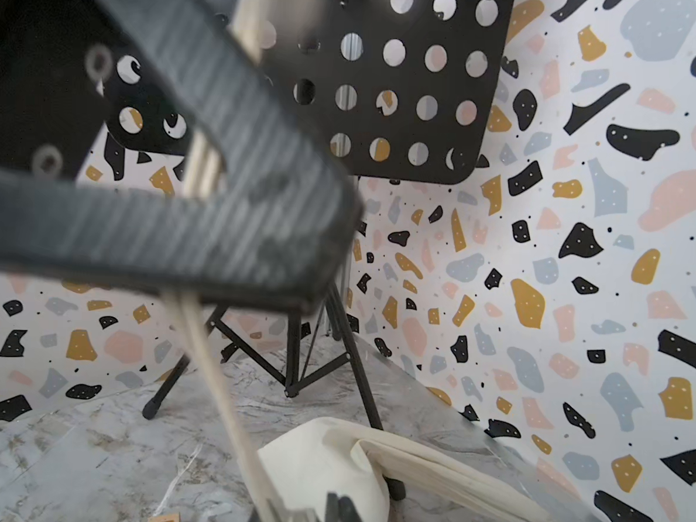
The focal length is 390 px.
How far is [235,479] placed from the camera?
43.0 cm

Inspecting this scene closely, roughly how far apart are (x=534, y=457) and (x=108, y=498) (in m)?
0.524

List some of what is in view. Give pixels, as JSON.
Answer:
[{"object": "drawstring", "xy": [221, 383]}]

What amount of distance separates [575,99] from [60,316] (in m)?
0.714

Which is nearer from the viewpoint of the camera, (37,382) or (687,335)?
(687,335)

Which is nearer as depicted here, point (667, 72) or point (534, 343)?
point (667, 72)

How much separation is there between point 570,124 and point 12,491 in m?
0.721

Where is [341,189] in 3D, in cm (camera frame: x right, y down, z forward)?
(-0.1, -0.8, 4.7)

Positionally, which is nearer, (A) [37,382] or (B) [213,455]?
(B) [213,455]

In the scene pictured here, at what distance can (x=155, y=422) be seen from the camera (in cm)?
49.6

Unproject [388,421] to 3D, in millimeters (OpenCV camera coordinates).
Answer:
(56, 215, 556)

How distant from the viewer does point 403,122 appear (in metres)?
0.435

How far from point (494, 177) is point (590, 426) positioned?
304 millimetres

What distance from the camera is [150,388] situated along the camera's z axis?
0.559 metres

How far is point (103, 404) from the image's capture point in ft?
1.689

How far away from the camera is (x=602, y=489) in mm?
469

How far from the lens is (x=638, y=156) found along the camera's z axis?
1.415ft

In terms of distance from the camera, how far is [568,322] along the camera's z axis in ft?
1.602
